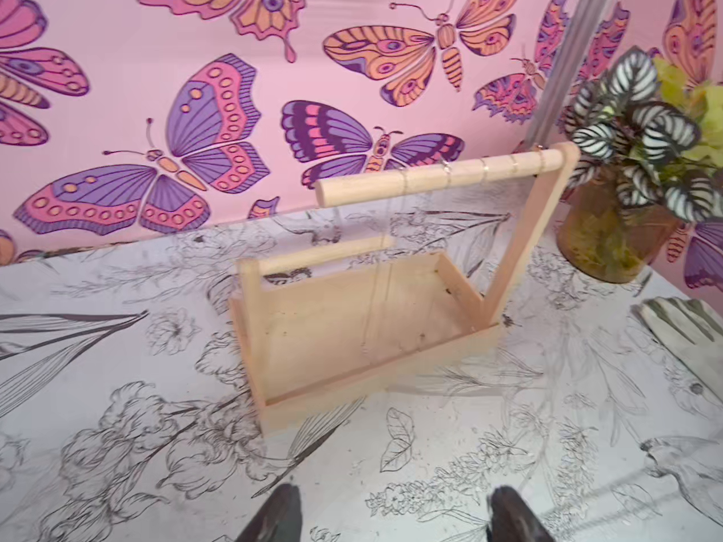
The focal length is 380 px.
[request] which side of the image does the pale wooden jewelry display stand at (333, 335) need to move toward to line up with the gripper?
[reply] right
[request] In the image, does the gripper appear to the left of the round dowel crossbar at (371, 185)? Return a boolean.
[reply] False
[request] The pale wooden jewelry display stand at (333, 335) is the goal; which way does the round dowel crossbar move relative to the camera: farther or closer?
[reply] farther
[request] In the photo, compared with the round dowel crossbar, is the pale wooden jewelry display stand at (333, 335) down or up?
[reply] down
